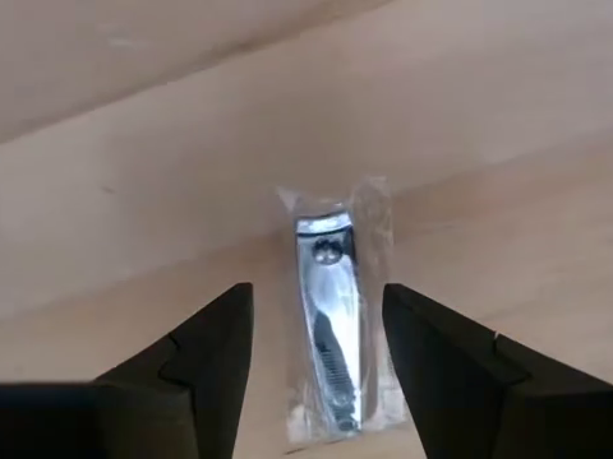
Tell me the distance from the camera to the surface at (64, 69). 0.100 m
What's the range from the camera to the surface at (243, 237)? 0.121 m
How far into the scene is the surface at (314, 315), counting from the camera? 0.127 m
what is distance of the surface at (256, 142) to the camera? 0.111 m
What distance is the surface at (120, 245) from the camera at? 0.119 m
